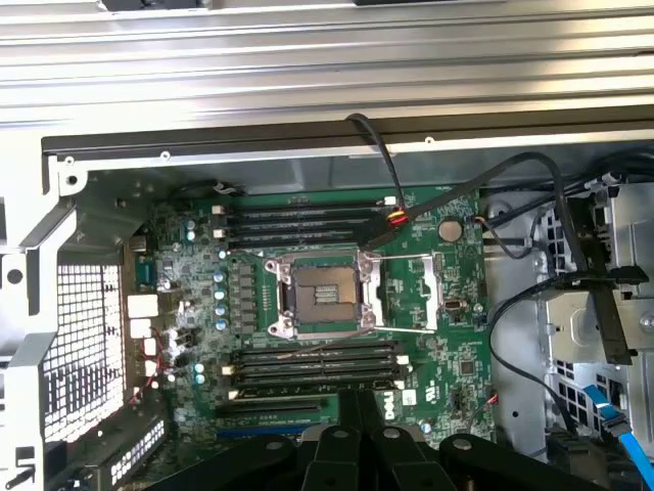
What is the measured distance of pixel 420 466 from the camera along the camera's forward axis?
86 millimetres

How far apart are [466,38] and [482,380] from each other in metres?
0.325

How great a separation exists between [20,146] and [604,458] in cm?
41.5

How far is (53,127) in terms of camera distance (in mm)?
380

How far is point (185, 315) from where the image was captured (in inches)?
13.99

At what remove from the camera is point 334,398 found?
35.4cm

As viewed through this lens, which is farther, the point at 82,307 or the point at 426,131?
the point at 82,307

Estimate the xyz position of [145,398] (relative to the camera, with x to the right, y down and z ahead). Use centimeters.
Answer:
(-15.2, 12.4, 33.5)

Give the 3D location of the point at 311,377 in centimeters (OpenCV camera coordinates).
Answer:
(-1.3, 11.1, 35.0)

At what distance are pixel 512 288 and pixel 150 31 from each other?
0.423 m

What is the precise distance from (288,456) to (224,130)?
16.5 centimetres

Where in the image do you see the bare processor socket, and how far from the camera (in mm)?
[324, 298], 357 mm

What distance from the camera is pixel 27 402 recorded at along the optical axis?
202 millimetres

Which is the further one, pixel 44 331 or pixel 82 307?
pixel 82 307

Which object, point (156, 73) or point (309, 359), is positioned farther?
point (156, 73)

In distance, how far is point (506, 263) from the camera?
1.234ft

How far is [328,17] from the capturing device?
0.388m

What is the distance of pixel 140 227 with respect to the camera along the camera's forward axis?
0.346m
